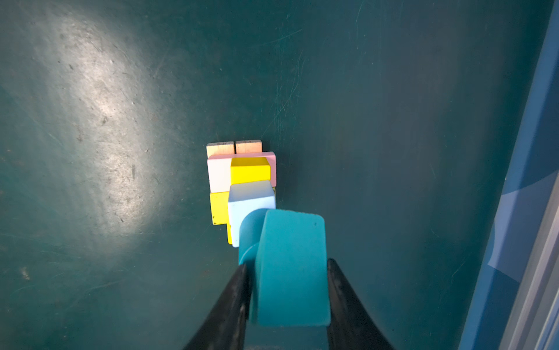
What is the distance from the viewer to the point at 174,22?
0.541 feet

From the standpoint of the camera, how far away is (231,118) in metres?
0.19

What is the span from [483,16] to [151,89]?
0.36 m

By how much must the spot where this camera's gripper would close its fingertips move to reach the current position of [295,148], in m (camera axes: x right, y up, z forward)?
(0.016, 0.063, 0.119)

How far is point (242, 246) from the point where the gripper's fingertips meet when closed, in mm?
22

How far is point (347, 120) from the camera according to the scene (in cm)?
21.8

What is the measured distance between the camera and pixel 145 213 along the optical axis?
0.20 meters

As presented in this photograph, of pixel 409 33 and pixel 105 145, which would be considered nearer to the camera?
pixel 105 145

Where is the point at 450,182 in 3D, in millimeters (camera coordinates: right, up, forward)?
(233, -29, 271)

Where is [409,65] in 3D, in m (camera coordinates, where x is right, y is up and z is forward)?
(0.142, 0.098, 0.218)

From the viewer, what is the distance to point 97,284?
203 millimetres

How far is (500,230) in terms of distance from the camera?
1.019ft

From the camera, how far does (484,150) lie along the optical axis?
270mm

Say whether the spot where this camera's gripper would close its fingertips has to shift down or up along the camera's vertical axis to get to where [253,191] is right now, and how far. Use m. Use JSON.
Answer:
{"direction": "up", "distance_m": 0.032}

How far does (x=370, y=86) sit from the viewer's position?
21.4 centimetres

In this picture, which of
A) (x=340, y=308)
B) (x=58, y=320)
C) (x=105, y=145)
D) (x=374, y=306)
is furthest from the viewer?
(x=374, y=306)

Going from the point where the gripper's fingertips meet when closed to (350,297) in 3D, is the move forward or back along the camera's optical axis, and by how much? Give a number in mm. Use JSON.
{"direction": "back", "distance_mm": 24}

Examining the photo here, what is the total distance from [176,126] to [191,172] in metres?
0.04

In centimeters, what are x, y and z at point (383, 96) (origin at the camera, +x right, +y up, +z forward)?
(11.4, 6.7, 22.0)

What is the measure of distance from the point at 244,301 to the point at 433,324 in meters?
0.44

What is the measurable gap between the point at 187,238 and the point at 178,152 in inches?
3.53

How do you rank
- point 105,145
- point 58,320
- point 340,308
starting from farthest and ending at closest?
point 58,320 > point 105,145 > point 340,308

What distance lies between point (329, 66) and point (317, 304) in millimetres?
191

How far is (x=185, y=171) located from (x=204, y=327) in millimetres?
157

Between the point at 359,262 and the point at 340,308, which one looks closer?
the point at 340,308

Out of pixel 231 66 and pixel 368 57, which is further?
pixel 368 57

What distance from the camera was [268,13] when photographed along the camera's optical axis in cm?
17.8
